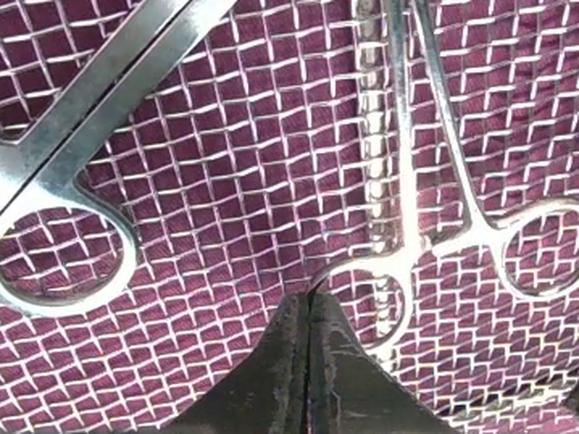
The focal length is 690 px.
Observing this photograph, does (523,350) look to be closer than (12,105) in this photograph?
No

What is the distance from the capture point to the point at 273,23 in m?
0.116

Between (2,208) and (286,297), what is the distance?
0.056 m

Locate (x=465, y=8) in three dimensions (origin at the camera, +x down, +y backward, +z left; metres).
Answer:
(-0.037, -0.123, -0.032)

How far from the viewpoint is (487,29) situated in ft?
0.416

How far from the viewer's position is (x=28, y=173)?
118 mm

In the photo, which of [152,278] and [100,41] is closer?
[100,41]

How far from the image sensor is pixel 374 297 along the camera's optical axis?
0.161 meters

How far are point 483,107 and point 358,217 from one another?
0.034 metres

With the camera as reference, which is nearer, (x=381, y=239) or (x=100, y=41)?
(x=100, y=41)

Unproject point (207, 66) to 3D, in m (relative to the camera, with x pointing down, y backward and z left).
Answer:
(-0.025, -0.117, 0.014)

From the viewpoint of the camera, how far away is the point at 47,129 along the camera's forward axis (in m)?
0.115

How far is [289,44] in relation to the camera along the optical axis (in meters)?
0.119

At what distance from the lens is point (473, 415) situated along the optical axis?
0.199 meters

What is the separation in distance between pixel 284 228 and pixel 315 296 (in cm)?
1.5

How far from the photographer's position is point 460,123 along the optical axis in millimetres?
137

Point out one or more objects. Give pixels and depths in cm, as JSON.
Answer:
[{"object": "steel forceps", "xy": [404, 112], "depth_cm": 13.3}]
